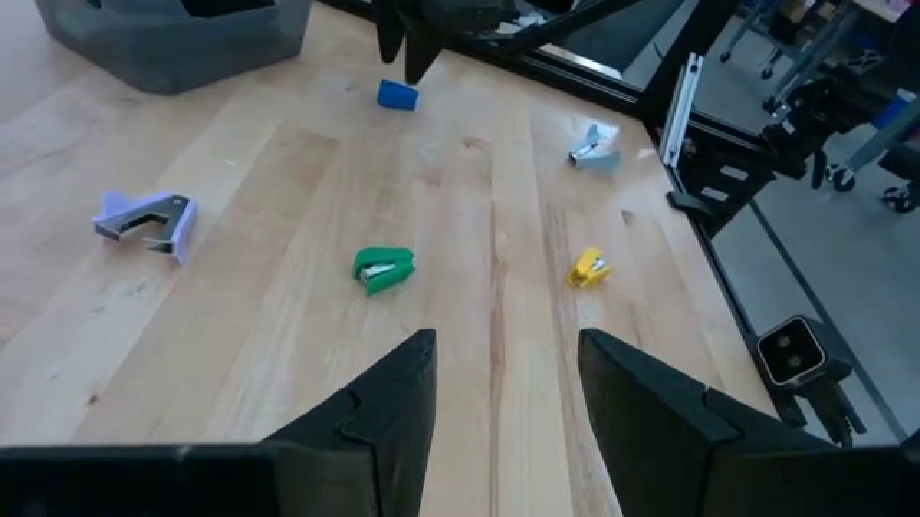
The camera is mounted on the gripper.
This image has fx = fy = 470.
- the grey bin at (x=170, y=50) horizontal offset from tool tip: 230 mm left.
- the purple staple remover fingertip range: 250 mm.
- the grey bin approach depth from the fingertips: 280 mm.
- Gripper-view vertical move to the grey bin: Up.
